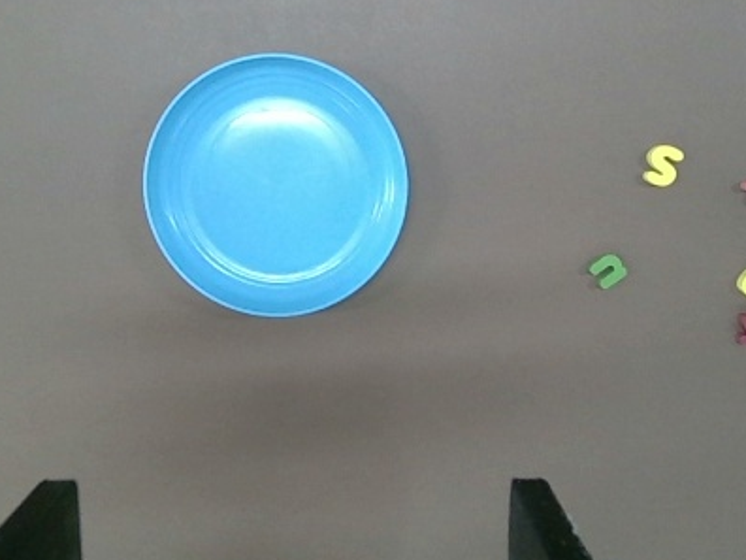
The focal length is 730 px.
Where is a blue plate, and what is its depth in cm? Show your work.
Position in the image: (277, 187)
Edges: (182, 90), (370, 278)
Apparent size = sqrt((370 - 182)^2 + (278 - 90)^2) = 266 px
Real size ≈ 19.8 cm
Distance = focal length * real size / apparent size = 730 * 19.8 / 266 = 54.3 cm
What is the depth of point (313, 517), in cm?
60.6
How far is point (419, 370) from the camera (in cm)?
59.0
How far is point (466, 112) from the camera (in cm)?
56.4
